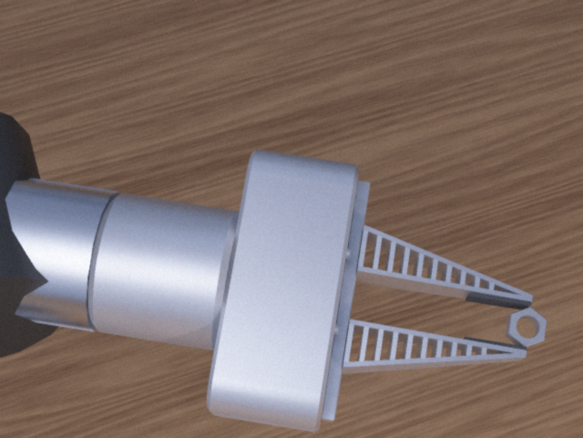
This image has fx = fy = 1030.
The distance from the camera to the nut at (535, 318) comes out to 0.463 m.
Comparing how far pixel (443, 15) and pixel (31, 264) are from the camera, the farther is pixel (443, 15).
In this image, the depth of pixel (82, 22) is roughly 0.948 m.
The distance separating pixel (354, 176) and the nut at (535, 318) is roughly 0.103 m.
Seen from the camera, pixel (539, 323) lies at a depth of 0.461 m.
The z-distance from the camera to pixel (405, 262) is 0.460 m.
